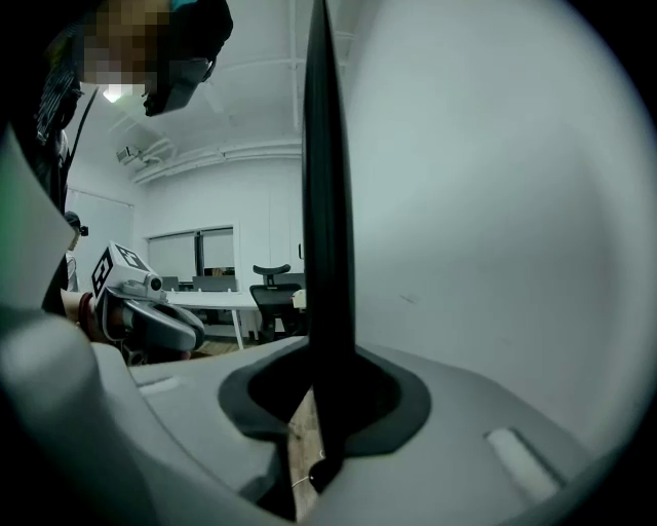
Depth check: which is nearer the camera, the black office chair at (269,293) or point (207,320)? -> The black office chair at (269,293) is the nearer one.
